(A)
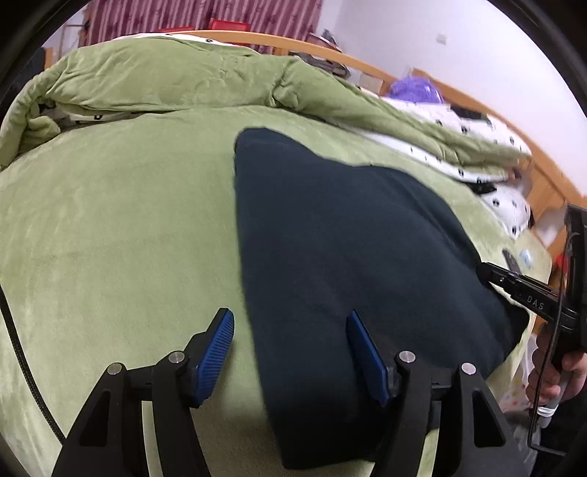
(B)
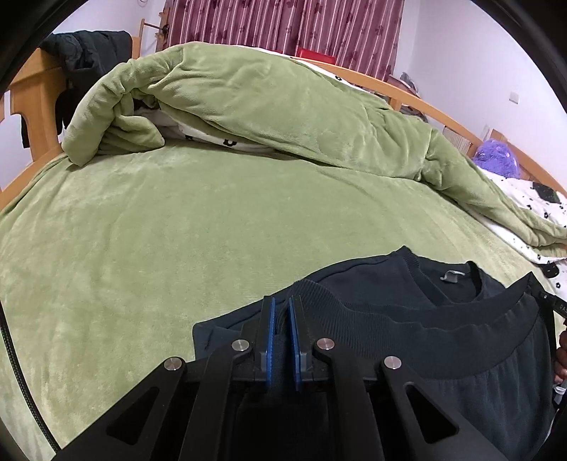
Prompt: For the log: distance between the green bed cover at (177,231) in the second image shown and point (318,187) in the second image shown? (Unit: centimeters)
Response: 23.0 cm

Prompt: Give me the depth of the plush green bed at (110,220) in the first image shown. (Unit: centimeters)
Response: 17.9 cm

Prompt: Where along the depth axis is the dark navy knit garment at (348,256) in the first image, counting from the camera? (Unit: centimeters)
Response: 14.8 cm

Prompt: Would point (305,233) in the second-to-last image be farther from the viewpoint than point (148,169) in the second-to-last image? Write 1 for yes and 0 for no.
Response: 0

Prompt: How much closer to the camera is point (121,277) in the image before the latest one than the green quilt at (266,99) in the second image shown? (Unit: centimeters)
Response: 22.8 cm

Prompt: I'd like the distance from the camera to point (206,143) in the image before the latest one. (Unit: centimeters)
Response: 31.6 cm

